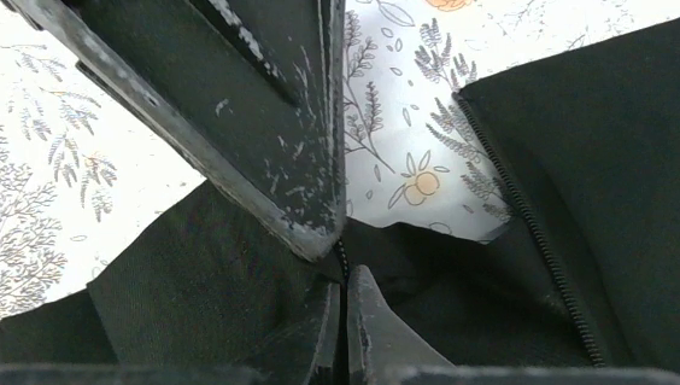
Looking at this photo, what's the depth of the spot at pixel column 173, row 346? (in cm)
18.4 cm
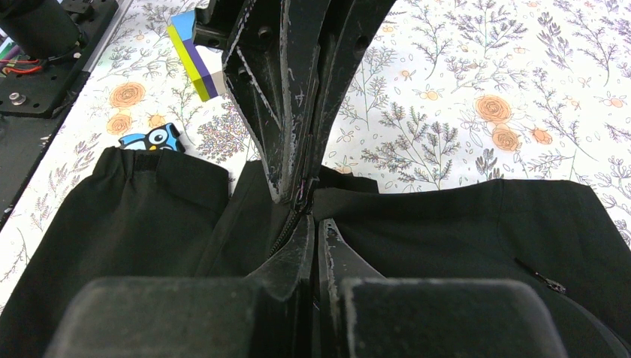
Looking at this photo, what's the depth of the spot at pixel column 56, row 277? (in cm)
24.1 cm
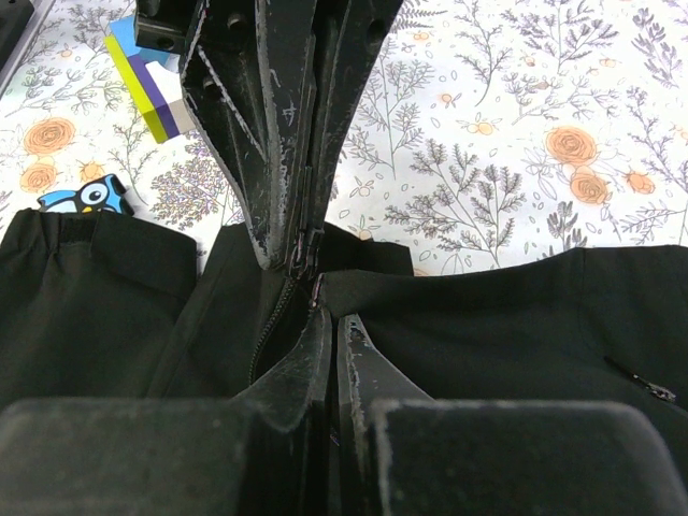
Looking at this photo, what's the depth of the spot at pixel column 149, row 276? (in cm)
27.1 cm
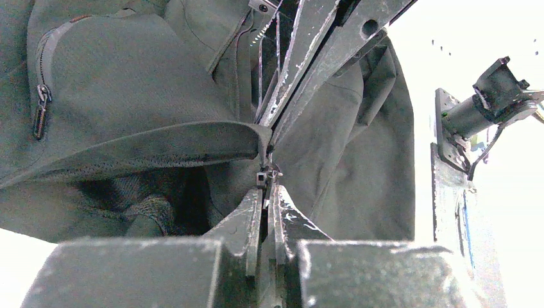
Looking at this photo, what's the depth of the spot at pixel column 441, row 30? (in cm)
71.3 cm
